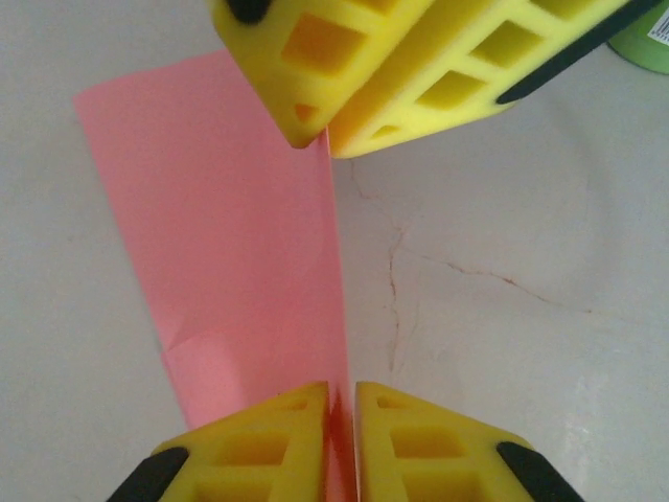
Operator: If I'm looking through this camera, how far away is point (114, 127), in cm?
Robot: 14.5 cm
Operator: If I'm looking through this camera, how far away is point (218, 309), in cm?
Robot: 11.6 cm
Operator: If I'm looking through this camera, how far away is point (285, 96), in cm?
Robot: 6.5 cm
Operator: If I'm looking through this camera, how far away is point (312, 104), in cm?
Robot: 6.8 cm
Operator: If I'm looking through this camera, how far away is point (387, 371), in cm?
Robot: 10.9 cm
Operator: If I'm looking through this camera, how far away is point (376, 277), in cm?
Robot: 12.1 cm
